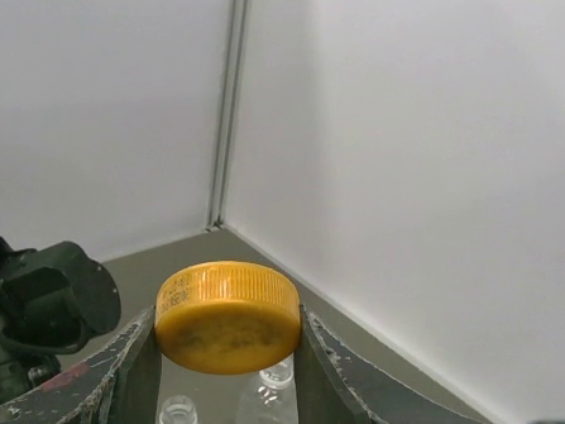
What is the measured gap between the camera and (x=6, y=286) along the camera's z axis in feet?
1.063

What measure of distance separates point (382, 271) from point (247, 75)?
0.467 meters

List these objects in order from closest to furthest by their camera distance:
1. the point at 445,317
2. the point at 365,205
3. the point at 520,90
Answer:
the point at 520,90 → the point at 445,317 → the point at 365,205

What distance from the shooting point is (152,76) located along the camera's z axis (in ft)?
2.967

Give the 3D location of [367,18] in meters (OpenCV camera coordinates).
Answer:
(0.128, -0.295, 0.796)

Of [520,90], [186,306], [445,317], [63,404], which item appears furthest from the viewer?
[445,317]

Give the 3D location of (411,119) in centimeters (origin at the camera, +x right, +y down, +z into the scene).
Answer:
(19.2, -13.7, 77.3)

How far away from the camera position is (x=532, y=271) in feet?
2.257

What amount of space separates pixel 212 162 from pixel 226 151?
0.131 feet

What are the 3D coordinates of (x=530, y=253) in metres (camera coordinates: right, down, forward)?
(0.331, 0.057, 0.686)

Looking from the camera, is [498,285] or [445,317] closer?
[498,285]

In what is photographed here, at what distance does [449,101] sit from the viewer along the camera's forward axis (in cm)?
72.8

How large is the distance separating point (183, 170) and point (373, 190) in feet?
1.352

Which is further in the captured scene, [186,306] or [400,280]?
[400,280]

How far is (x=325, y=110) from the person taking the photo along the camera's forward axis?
34.96 inches

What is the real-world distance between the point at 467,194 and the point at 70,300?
58.5 centimetres

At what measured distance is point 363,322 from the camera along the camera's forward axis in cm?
89.4

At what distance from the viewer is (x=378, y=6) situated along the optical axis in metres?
0.778

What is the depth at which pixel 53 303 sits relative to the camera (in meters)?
0.326

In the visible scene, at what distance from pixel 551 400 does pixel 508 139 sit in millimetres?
365

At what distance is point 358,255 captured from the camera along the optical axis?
894 millimetres

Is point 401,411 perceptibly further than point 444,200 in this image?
No

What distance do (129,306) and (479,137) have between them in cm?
59.1
